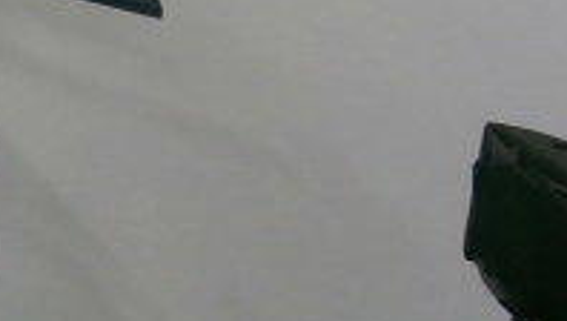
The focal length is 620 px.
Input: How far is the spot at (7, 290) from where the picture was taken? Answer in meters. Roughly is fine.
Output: around 0.17 meters
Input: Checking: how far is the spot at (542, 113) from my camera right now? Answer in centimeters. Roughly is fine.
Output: around 28 centimeters
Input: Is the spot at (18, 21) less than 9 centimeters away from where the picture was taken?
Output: nope
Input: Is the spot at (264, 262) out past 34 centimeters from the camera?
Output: nope
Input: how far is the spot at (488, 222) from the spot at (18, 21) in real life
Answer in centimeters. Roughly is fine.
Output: around 19 centimeters
